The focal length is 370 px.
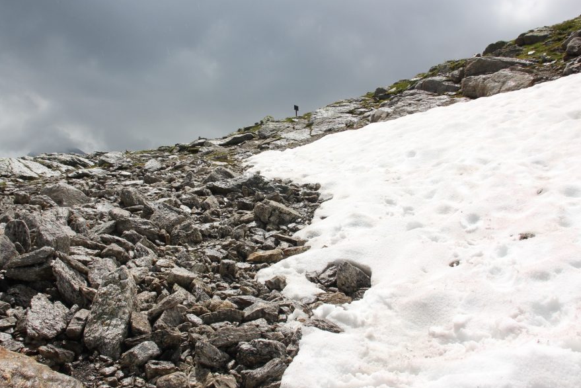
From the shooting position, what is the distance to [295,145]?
31.2 meters

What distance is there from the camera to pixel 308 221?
15.0m

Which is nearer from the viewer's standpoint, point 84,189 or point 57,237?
point 57,237

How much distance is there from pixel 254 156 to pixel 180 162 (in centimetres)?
576

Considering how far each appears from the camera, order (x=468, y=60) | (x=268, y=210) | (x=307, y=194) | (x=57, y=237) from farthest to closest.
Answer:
1. (x=468, y=60)
2. (x=307, y=194)
3. (x=268, y=210)
4. (x=57, y=237)

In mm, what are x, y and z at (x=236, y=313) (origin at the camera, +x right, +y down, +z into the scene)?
(-1219, 2700, 8263)

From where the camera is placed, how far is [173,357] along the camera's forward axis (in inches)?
276

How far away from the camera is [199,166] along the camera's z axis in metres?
25.6

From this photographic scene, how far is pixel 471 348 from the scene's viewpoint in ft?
23.2

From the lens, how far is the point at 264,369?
6.86 metres

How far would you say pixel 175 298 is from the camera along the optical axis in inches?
319

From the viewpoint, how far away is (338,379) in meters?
6.81

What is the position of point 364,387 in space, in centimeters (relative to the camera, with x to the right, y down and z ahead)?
(128, 339, 649)

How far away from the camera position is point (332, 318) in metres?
8.62

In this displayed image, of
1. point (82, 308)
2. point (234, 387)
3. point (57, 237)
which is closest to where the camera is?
point (234, 387)

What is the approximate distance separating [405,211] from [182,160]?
20.8 meters

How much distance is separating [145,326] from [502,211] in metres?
11.0

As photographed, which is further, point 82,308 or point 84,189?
point 84,189

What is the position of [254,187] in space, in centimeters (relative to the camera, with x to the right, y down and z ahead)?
(-182, -33, 1850)

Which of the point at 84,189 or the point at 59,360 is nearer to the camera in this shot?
the point at 59,360

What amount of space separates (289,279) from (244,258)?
6.92ft

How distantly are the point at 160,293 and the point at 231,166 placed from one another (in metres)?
17.4

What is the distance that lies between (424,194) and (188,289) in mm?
9863
